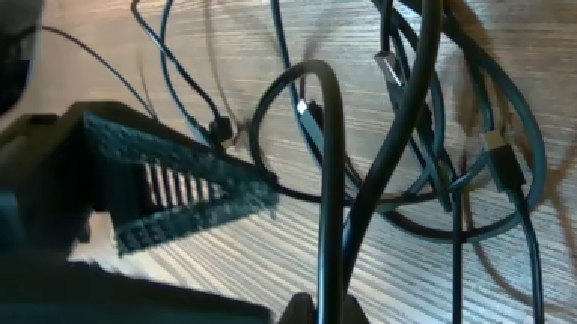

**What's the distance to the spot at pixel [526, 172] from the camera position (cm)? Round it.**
about 17 cm

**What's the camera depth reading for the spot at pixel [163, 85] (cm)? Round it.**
about 41 cm

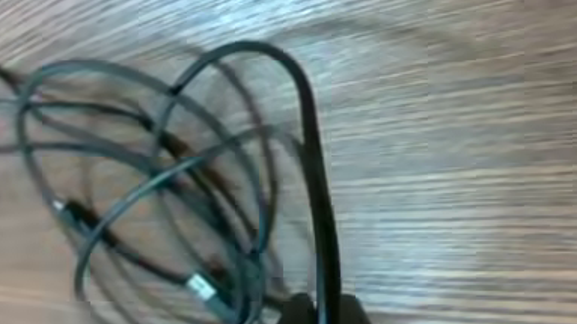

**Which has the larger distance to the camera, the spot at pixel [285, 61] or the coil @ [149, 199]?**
the coil @ [149, 199]

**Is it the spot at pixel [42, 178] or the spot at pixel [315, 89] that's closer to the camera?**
the spot at pixel [315, 89]

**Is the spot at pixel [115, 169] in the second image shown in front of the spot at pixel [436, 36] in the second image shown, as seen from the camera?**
no

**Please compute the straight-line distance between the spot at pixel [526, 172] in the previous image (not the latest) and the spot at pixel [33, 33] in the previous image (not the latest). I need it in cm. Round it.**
about 17 cm

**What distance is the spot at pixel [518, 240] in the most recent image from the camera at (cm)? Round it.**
about 14 cm

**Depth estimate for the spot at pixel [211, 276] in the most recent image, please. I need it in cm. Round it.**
about 23 cm

